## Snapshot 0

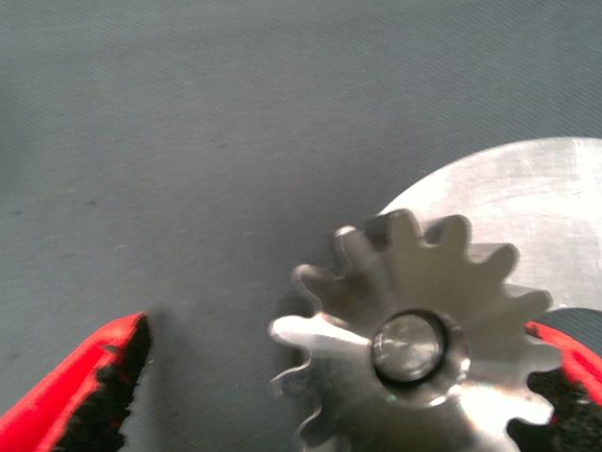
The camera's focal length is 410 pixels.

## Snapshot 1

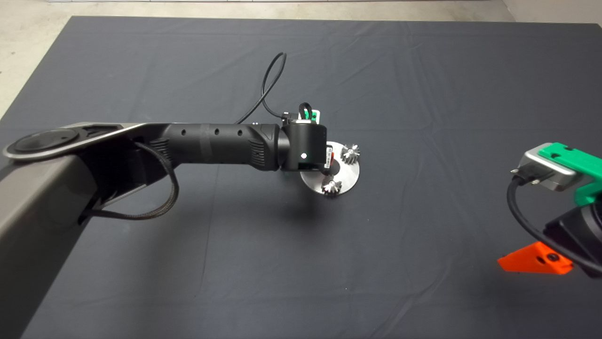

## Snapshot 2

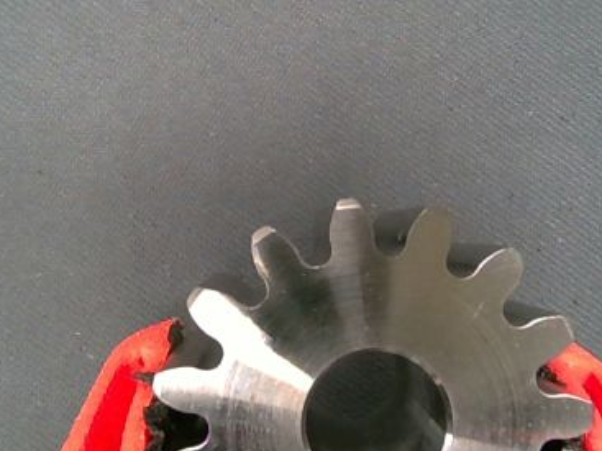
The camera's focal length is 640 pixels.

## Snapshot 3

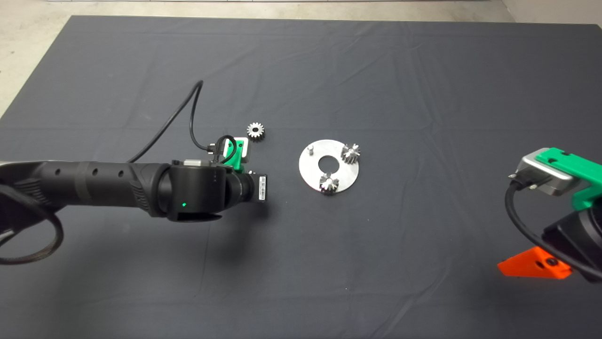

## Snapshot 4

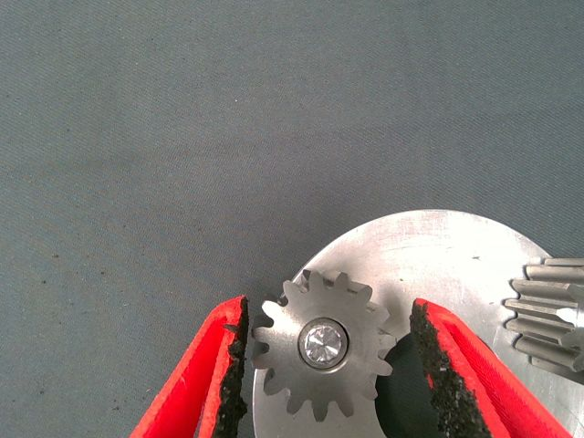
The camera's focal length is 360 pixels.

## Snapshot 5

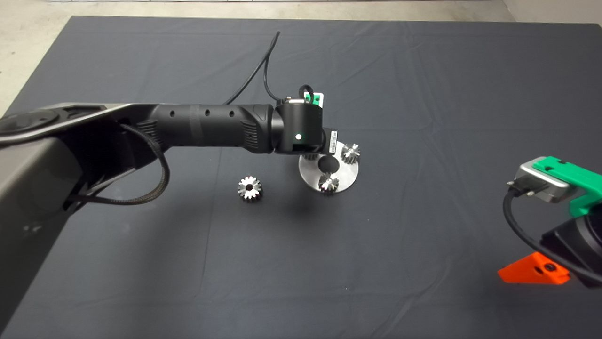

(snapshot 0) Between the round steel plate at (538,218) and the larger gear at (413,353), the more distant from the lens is the round steel plate.
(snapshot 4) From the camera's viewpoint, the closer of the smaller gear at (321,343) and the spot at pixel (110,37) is the smaller gear at (321,343).
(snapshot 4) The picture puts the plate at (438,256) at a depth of 0.138 metres.
